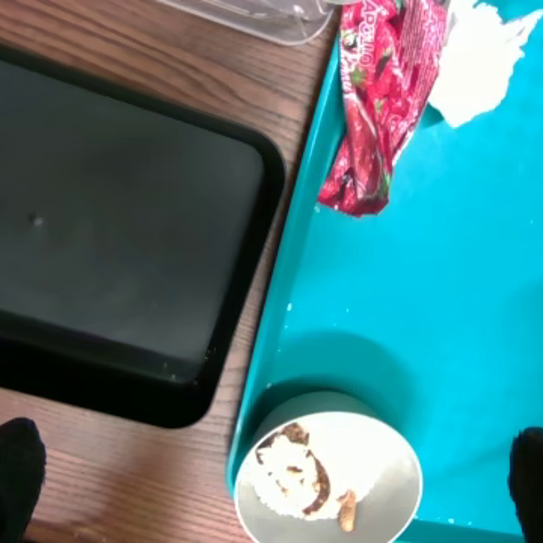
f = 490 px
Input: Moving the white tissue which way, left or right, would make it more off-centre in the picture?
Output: right
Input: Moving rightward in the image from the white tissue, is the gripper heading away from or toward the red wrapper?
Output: away from
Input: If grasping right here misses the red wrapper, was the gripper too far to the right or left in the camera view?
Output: left
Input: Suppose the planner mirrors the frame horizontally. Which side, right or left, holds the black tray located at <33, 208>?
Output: right
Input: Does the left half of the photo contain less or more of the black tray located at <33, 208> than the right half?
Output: more
